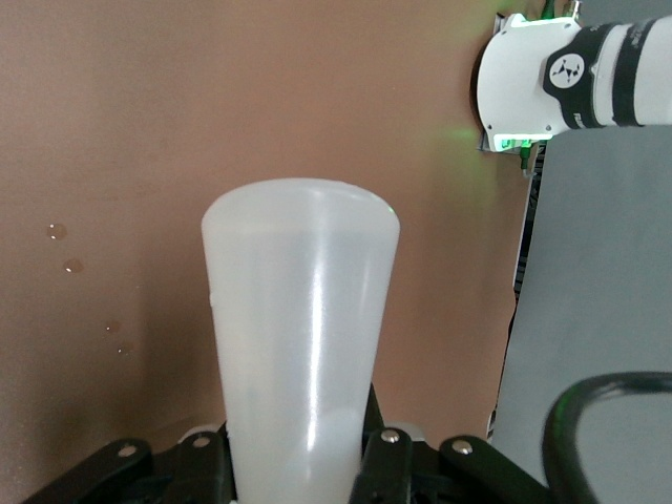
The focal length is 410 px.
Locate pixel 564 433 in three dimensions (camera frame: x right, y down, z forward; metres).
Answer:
(0.087, 0.069, 0.156)

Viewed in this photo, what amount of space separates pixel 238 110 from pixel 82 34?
0.385 feet

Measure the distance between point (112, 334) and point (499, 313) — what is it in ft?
2.216

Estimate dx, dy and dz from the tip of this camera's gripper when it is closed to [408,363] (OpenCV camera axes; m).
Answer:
(0.115, 0.104, 0.440)

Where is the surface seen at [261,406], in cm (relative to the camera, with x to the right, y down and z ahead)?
(-2.4, 4.8, 12.7)

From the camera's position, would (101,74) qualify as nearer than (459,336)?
Yes

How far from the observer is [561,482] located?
0.117m

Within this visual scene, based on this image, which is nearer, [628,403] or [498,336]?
[498,336]

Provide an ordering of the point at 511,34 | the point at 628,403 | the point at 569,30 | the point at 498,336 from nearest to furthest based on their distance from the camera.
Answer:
the point at 569,30 → the point at 511,34 → the point at 498,336 → the point at 628,403

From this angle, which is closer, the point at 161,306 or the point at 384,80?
the point at 161,306

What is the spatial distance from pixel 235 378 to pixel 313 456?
0.034 meters

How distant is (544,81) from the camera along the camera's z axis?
49.4 centimetres

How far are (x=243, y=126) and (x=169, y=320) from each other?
0.177 meters

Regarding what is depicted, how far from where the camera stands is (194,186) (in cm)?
33.1

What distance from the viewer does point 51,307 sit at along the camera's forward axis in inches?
11.12

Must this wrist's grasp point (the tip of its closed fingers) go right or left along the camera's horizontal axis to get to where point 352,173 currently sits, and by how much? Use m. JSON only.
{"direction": "right", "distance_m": 0.026}

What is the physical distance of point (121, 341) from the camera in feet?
1.047

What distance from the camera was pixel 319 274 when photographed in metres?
0.126

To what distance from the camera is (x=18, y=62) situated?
24.3 cm

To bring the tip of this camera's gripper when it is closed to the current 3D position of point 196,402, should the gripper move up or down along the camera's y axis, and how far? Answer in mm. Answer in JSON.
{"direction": "down", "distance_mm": 79}

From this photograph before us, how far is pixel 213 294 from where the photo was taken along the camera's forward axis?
13.6 centimetres

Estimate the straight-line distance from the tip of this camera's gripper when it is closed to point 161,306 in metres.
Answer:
0.219

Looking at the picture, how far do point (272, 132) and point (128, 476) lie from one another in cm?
31.3

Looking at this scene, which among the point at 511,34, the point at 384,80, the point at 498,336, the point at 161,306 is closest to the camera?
the point at 161,306

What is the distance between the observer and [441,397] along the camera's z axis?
695 millimetres

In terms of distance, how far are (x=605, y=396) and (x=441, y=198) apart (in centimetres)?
39.4

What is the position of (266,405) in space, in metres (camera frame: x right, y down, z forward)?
(-0.023, 0.047, 0.126)
